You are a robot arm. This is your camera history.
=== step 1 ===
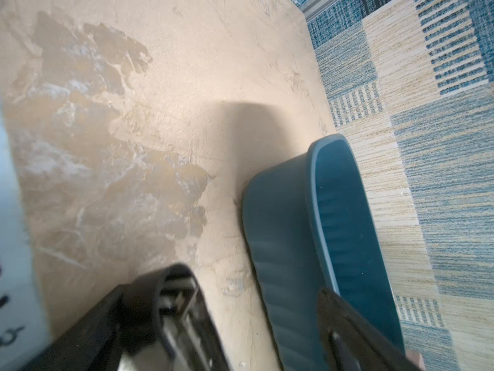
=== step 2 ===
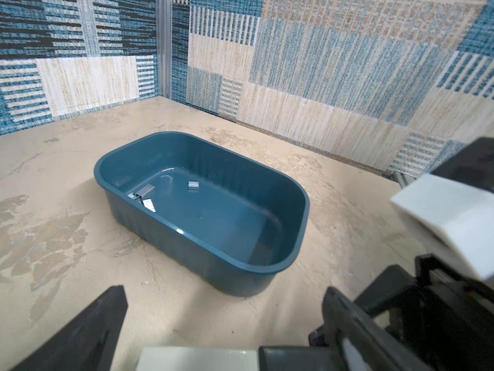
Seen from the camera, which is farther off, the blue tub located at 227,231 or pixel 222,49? Pixel 222,49.
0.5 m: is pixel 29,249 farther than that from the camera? Nope.
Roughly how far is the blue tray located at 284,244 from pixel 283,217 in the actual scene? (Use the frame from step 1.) Roughly 0.017 m.
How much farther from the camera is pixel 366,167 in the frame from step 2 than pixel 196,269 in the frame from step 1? 0.461 m.
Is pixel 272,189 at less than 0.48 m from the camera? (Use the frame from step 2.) Yep.
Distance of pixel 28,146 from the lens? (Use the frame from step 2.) Roughly 0.312 m.
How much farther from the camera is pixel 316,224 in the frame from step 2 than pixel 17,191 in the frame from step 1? 0.271 m.
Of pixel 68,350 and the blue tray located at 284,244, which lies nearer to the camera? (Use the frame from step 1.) Pixel 68,350.
